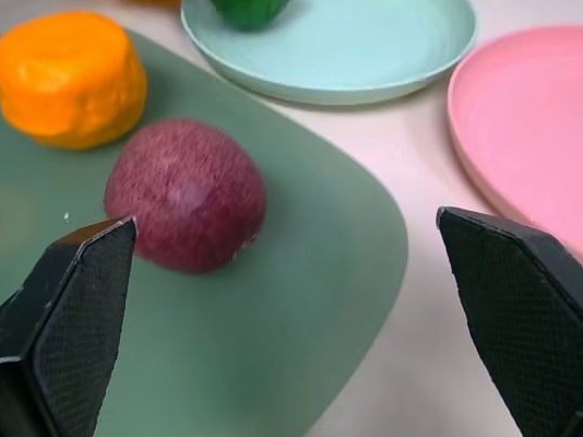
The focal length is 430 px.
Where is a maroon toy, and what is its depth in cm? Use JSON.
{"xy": [188, 195], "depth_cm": 14.9}
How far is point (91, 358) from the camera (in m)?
0.073
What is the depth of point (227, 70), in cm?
26.1
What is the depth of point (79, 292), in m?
0.068
